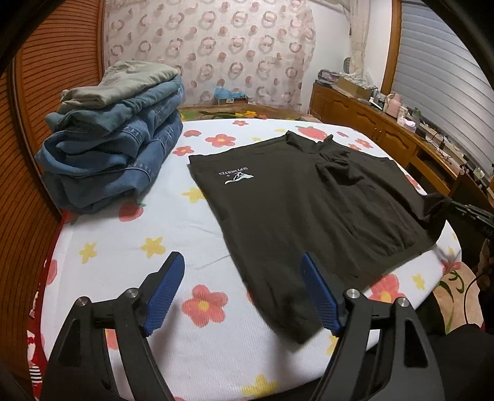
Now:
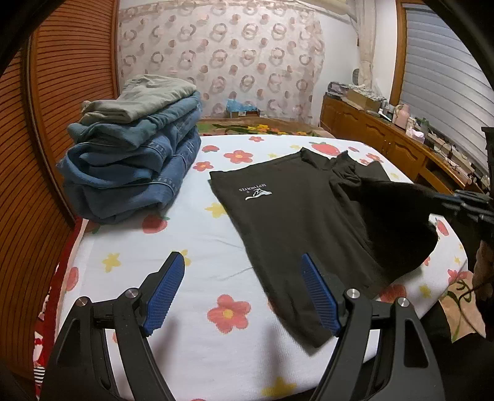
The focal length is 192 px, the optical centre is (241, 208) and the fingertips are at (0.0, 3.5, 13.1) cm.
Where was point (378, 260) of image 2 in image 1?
[368, 248]
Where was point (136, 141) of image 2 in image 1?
[109, 125]
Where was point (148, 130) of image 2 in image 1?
[122, 114]
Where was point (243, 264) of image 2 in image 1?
[220, 252]
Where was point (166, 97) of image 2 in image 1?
[144, 80]
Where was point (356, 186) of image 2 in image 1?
[344, 169]
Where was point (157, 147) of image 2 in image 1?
[133, 131]
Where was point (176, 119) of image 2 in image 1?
[154, 103]
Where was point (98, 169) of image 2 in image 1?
[75, 158]
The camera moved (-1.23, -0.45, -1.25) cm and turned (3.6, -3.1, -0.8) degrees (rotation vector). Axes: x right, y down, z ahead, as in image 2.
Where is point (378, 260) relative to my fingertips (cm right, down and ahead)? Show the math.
Match in image 1: (368, 248)
Lens distortion: too large to triangulate
Depth ≈ 17.4 cm
Right of the camera ≈ 15.7 cm
Down from the camera ≈ 6.1 cm
From the fingertips = (right, down, depth) - fingertips = (15.7, 6.1, 17.4) - (0.0, 3.5, 13.1) = (15.7, 2.6, 4.3) cm
Would the fingertips close on that exact spot? no
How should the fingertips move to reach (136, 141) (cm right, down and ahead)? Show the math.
Match in image 1: (109, 125)
Lens distortion: too large to triangulate
Depth ≈ 16.3 cm
Right of the camera ≈ -10.6 cm
Down from the camera ≈ -6.7 cm
From the fingertips = (right, down, depth) - fingertips = (-10.6, -6.7, 16.3) - (0.0, 3.5, 13.1) = (-10.6, -10.2, 3.2) cm
Would the fingertips close on that exact spot? no
